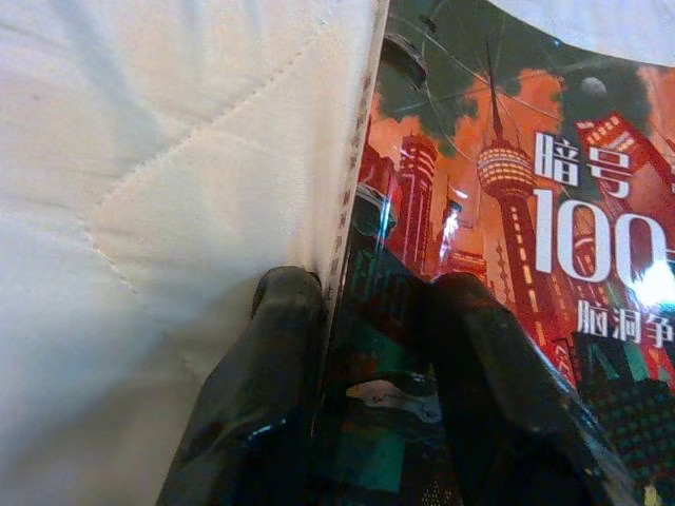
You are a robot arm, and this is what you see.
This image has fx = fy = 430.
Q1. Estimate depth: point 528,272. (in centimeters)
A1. 10.9

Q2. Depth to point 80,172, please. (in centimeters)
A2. 8.6

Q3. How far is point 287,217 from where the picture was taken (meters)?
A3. 0.102

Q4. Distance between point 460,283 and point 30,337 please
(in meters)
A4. 0.083

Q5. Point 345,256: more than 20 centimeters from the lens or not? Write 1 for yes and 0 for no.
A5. 0

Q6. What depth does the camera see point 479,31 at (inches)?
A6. 4.9

